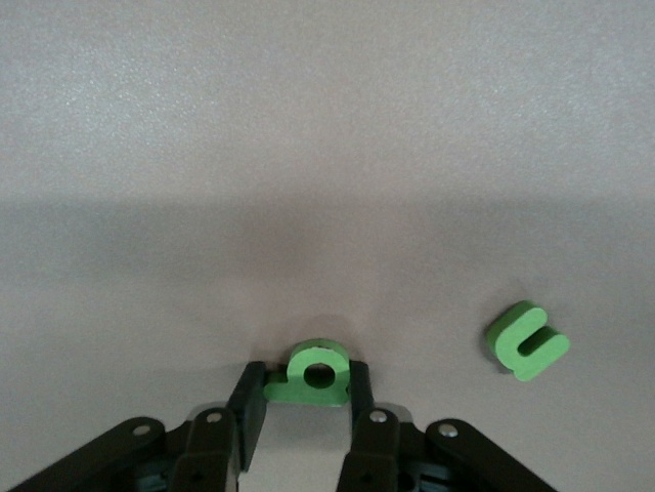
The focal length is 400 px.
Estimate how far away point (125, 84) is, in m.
0.13
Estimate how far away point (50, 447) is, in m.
0.16
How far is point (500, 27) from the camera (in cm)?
12.9
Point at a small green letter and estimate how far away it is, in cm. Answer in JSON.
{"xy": [524, 343], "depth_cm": 15.1}
